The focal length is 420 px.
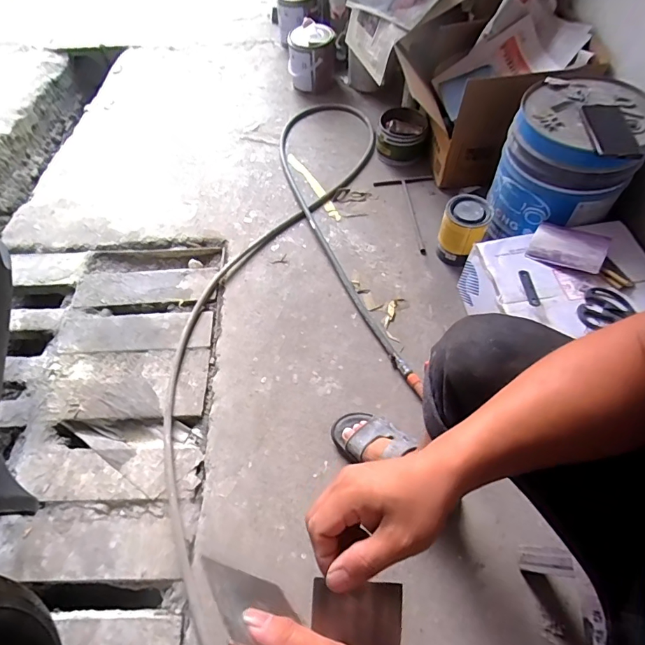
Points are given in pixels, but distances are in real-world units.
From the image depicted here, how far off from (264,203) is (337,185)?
0.745 feet

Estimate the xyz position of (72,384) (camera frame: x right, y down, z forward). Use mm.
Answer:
(-567, 140, 953)

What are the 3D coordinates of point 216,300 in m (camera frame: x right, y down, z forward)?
(-0.267, -0.055, 1.058)

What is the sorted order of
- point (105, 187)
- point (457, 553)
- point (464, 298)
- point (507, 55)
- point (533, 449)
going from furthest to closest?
point (105, 187), point (507, 55), point (464, 298), point (457, 553), point (533, 449)

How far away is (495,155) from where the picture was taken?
113.6 cm

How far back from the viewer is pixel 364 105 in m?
1.485

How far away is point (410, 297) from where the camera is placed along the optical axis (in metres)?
1.048

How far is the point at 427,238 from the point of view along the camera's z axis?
113.5cm

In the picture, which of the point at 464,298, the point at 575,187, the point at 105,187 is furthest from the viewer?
the point at 105,187

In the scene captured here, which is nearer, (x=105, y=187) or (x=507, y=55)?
(x=507, y=55)

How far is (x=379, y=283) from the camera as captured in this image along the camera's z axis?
1076mm

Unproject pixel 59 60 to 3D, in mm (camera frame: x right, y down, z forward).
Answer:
(-1106, -1100, 1765)

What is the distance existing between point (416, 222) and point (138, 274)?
0.766 meters

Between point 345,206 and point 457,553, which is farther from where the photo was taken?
point 345,206

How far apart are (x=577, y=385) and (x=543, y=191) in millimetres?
703

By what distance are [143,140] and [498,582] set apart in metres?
1.563

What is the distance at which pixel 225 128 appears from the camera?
146.3 centimetres

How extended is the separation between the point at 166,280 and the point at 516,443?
0.966 metres

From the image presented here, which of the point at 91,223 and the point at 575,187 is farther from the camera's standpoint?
the point at 91,223

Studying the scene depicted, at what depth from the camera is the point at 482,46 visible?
44.41 inches

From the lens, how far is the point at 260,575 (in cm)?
71.7

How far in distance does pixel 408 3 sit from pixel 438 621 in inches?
56.00

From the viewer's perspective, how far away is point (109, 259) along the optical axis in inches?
45.78
